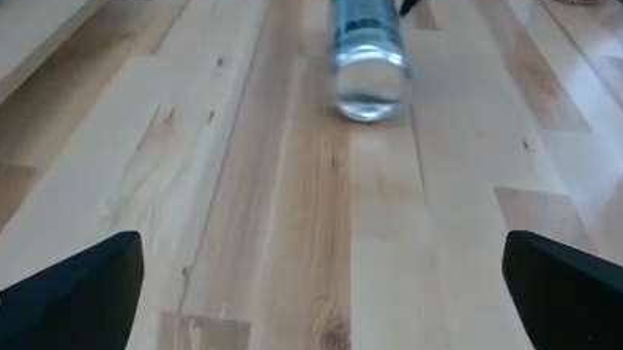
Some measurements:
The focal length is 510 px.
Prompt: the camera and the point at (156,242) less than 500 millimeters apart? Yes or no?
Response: yes

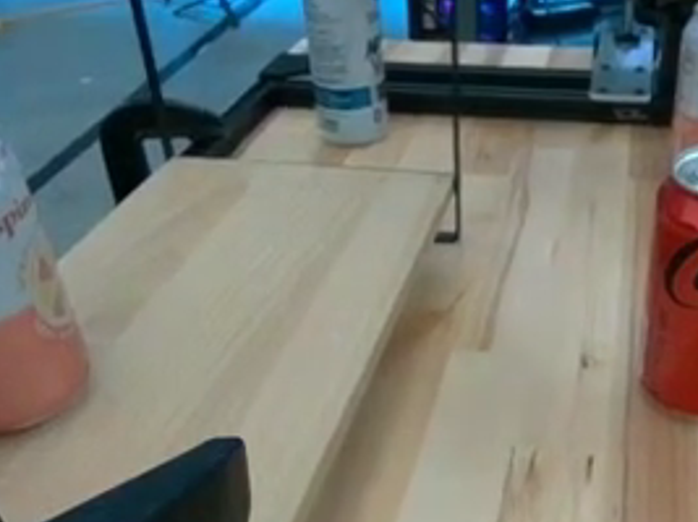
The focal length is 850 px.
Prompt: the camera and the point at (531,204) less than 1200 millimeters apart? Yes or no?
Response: yes

